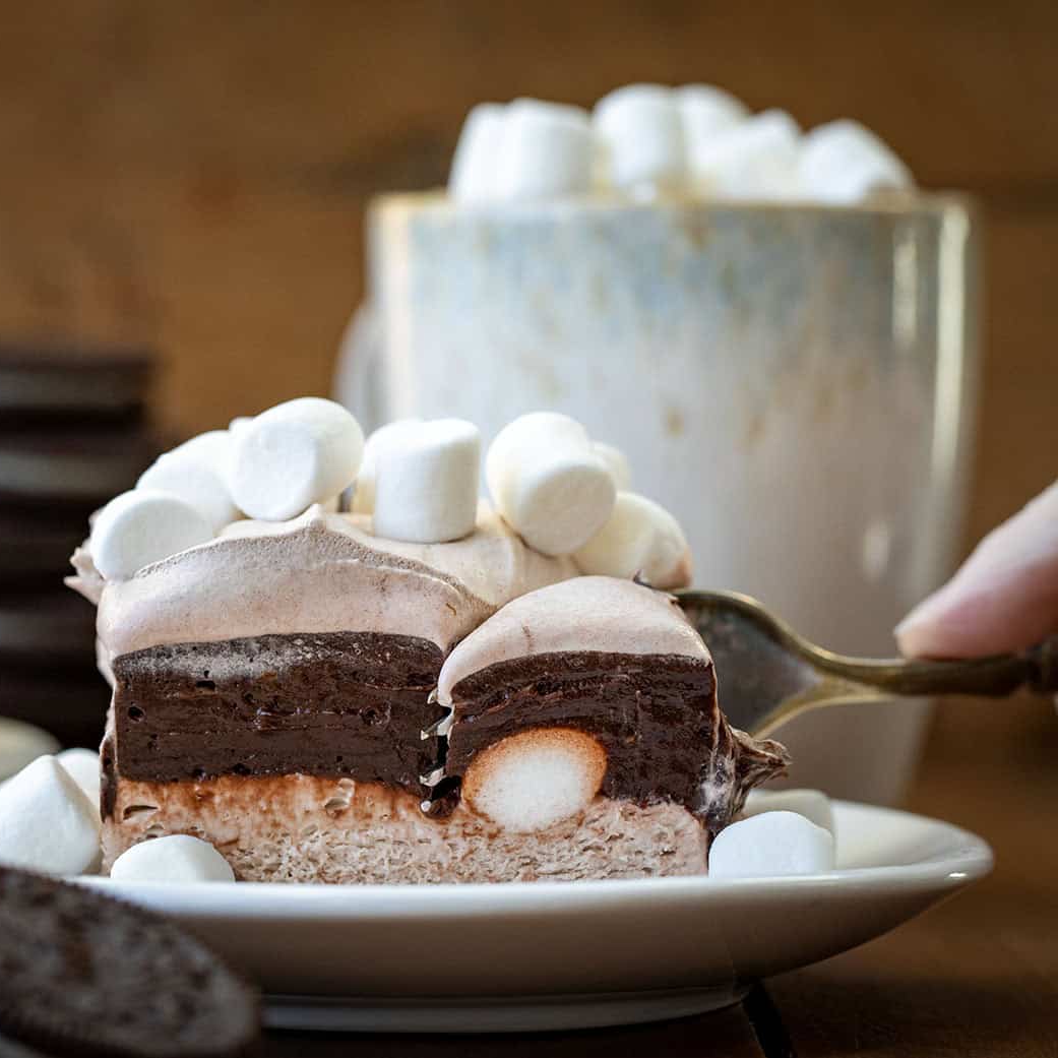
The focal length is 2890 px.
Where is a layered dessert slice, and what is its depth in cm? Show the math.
Location: (292, 689)
Endpoints: (102, 813), (519, 539)
Apparent size = sqrt((519 - 102)^2 + (813 - 539)^2) = 499 px
Physical size: about 5.7 cm
Depth = focal length * physical size / apparent size = 2890 * 5.7 / 499 = 33.0 cm
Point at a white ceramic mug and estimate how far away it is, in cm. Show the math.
Location: (719, 390)
Endpoints: (377, 200), (958, 532)
Apparent size = sqrt((958 - 377)^2 + (532 - 200)^2) = 669 px
Physical size: about 10.4 cm
Depth = focal length * physical size / apparent size = 2890 * 10.4 / 669 = 44.9 cm
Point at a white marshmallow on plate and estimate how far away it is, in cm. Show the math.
Location: (550, 482)
Endpoints: (517, 418), (581, 546)
Apparent size = sqrt((581 - 517)^2 + (546 - 418)^2) = 143 px
Physical size: about 1.7 cm
Depth = focal length * physical size / apparent size = 2890 * 1.7 / 143 = 34.4 cm
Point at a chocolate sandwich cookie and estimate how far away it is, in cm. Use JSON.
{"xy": [20, 380], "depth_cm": 53.7}
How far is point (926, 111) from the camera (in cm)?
63.4
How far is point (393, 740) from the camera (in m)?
0.330
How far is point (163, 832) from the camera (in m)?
0.331
